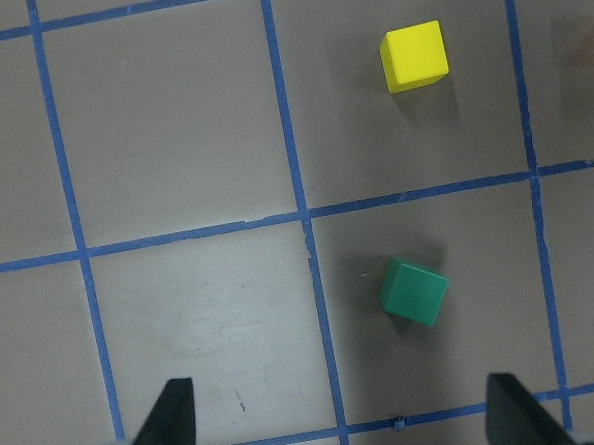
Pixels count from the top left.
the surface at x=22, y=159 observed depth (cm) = 50
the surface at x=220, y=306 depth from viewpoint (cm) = 51
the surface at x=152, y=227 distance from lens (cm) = 51
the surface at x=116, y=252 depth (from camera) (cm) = 51
